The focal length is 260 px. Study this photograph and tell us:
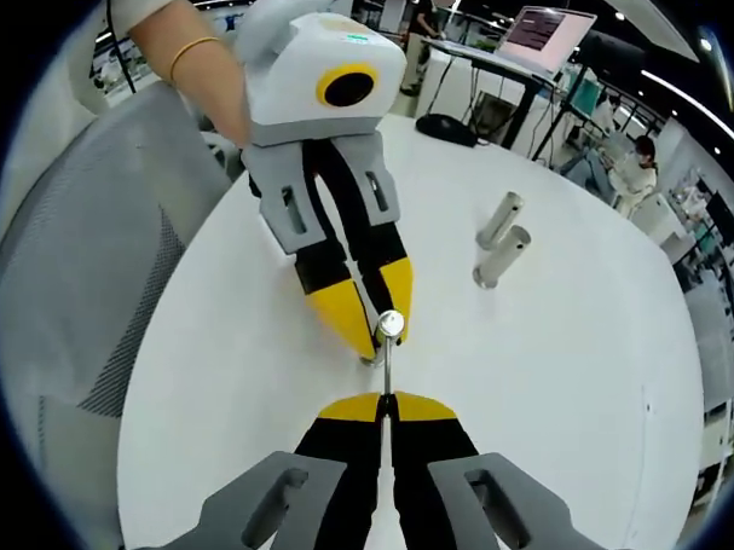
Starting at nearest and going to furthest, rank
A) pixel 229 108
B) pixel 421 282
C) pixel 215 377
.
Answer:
1. pixel 229 108
2. pixel 215 377
3. pixel 421 282

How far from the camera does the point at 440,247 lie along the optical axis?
0.237 m

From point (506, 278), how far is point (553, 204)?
0.759 ft

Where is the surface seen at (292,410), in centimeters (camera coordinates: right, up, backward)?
(-4.9, -8.7, -14.5)

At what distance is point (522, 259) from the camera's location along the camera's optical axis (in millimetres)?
245

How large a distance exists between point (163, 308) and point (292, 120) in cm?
18.1

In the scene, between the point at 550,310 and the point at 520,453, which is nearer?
the point at 520,453

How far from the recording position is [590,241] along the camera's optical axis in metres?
0.300

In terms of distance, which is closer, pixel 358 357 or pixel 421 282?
pixel 358 357

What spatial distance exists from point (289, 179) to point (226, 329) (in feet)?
0.392

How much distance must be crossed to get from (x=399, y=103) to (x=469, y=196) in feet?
9.553

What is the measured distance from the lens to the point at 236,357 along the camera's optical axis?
15.8 centimetres

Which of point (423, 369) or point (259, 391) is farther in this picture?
point (423, 369)

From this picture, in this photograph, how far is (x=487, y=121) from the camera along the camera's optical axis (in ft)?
5.874

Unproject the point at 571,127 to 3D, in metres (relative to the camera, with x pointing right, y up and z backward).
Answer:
(1.539, 1.155, -1.242)

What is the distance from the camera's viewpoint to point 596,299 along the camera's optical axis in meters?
0.232

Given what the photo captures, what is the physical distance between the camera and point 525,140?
1472mm

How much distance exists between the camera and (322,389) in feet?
0.510

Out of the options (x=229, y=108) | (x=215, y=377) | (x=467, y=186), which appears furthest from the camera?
(x=467, y=186)

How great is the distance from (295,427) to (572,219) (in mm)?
470

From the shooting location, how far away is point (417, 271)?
8.57 inches

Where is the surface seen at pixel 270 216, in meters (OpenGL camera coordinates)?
(-0.046, 0.028, -0.114)

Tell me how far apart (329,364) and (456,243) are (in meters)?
0.165
